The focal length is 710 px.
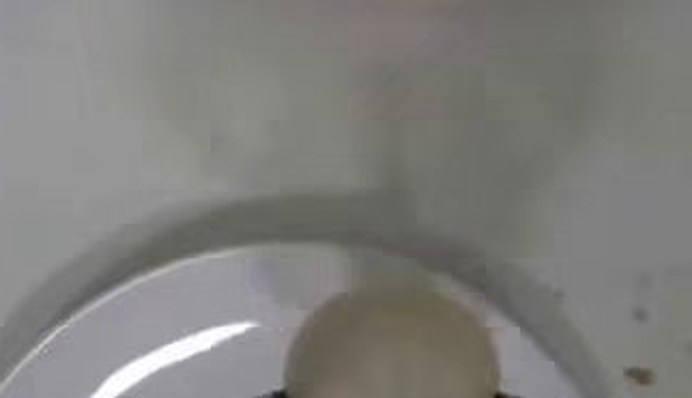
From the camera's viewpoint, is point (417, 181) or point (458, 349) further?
point (417, 181)

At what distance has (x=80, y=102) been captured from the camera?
1.080 ft

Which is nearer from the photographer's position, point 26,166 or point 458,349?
point 458,349

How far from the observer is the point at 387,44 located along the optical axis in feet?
1.130

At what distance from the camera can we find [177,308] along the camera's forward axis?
305 mm

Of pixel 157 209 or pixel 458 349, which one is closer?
pixel 458 349

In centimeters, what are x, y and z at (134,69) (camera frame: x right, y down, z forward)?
(-9.8, -5.9, 33.3)

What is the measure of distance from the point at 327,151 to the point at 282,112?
0.092ft

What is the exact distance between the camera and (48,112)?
0.327 m

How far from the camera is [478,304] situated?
0.314 meters

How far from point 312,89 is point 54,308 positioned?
0.156 metres

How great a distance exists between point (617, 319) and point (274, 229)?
0.175m

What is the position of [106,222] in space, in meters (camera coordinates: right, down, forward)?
(-0.110, 0.011, 0.325)

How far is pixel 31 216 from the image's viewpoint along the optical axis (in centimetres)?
32.2

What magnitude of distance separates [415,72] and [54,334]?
0.663ft

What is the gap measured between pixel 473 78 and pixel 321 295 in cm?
13.0

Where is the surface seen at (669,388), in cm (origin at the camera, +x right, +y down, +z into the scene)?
(16.1, 9.4, 34.2)

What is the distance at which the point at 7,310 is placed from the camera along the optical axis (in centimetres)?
31.6

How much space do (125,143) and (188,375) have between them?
11.0 cm

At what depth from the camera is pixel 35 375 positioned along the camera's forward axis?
0.964 ft

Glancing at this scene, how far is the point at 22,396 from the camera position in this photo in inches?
11.54
